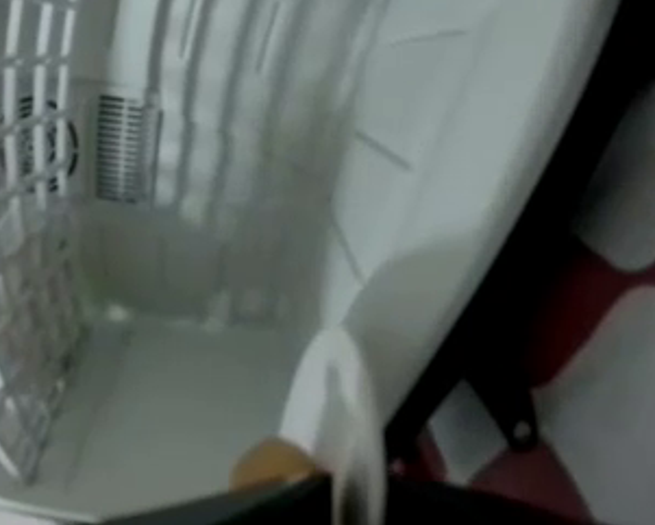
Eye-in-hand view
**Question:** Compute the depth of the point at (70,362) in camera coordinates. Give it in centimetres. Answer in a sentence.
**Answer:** The distance between the lens and the point at (70,362) is 24.2 cm.

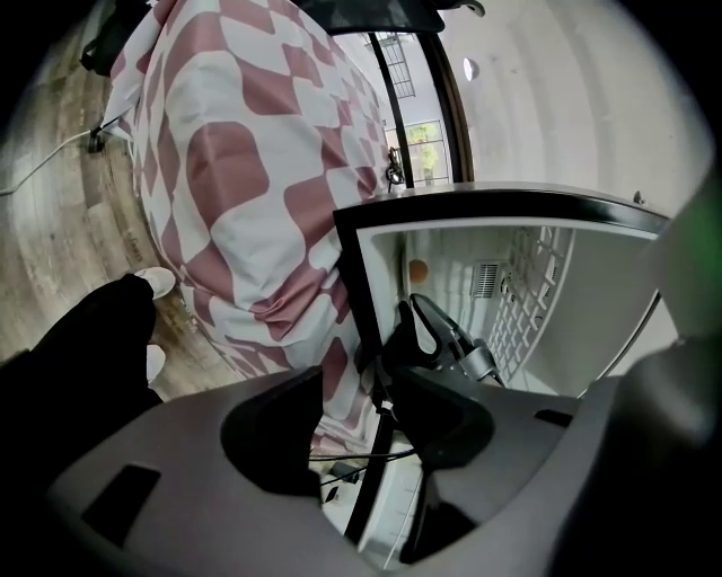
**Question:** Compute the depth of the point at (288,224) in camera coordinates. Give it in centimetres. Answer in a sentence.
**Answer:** The distance between the lens and the point at (288,224) is 13.6 cm.

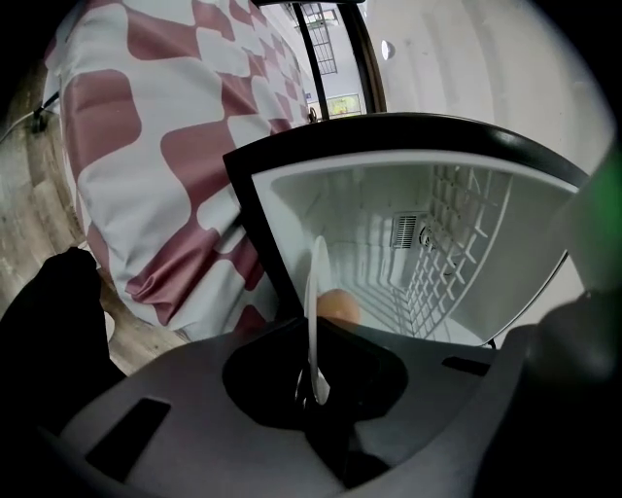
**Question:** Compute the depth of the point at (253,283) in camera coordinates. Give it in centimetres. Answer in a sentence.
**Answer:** The distance between the lens and the point at (253,283) is 16.2 cm.

